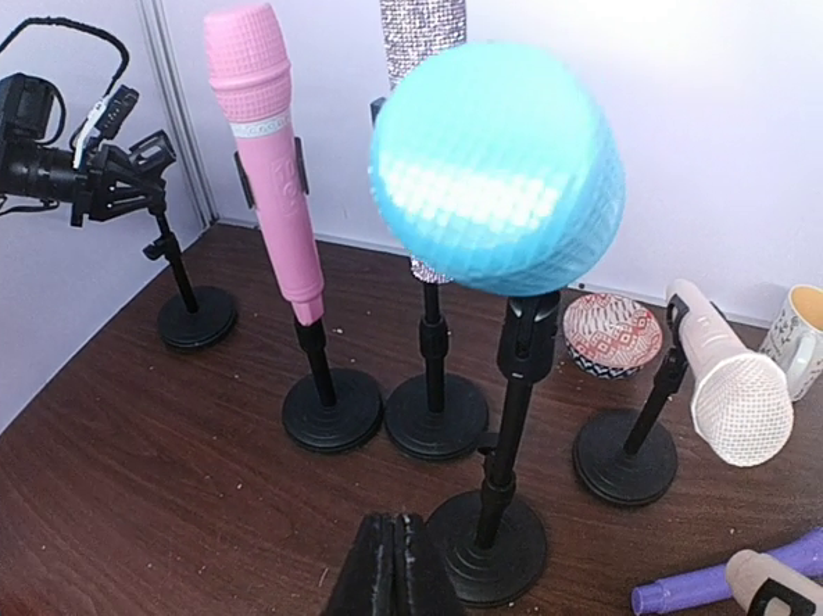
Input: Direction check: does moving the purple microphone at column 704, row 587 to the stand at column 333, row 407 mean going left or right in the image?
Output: left
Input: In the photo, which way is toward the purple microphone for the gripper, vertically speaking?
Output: down
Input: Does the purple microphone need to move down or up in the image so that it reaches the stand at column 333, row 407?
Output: up
